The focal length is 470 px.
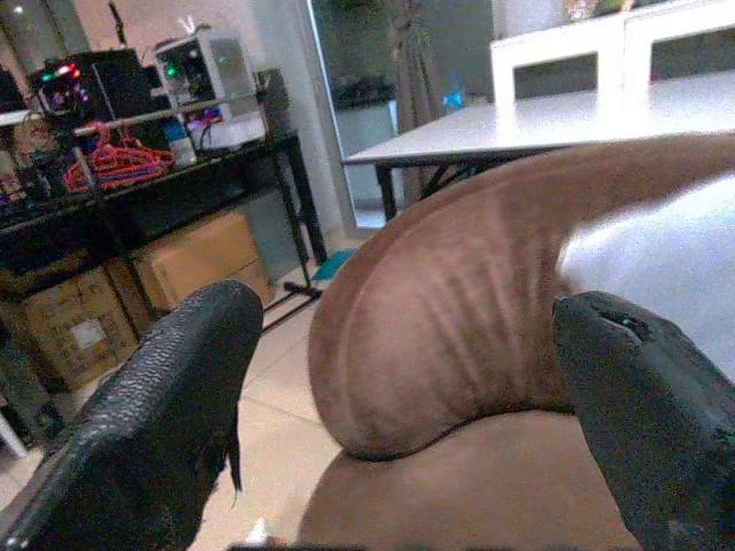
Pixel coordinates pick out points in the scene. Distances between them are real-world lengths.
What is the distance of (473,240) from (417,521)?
1.248 ft

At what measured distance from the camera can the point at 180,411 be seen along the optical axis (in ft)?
0.213

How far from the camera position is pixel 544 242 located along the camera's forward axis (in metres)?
0.657

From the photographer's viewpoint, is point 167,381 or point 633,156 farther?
point 633,156

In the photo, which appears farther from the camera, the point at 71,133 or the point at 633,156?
the point at 71,133

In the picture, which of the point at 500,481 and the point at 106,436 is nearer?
the point at 106,436

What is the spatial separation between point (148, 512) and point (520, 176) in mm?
711

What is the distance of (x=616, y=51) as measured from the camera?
1.161 m

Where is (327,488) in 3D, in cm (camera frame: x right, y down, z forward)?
(-6.0, 30.5, 66.5)

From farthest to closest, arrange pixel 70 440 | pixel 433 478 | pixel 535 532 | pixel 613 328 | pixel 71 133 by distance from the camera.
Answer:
pixel 71 133
pixel 433 478
pixel 535 532
pixel 613 328
pixel 70 440

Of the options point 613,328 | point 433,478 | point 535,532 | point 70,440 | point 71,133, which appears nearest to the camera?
point 70,440

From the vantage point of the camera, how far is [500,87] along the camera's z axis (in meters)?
1.377

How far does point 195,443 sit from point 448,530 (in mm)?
551

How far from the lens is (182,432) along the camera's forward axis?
0.066 metres

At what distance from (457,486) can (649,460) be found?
58.6 centimetres

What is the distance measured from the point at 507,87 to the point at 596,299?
56.65 inches

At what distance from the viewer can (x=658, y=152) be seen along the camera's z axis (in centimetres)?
61.9

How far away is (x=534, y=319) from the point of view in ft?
2.187

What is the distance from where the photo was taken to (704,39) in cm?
109.0

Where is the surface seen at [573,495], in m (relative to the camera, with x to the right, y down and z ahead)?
(0.242, 0.261, 0.549)

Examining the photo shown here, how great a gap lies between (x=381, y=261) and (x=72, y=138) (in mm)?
1144

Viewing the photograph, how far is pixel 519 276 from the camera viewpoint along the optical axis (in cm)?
66.8

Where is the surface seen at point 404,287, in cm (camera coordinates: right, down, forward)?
(5.0, 1.7, 66.1)
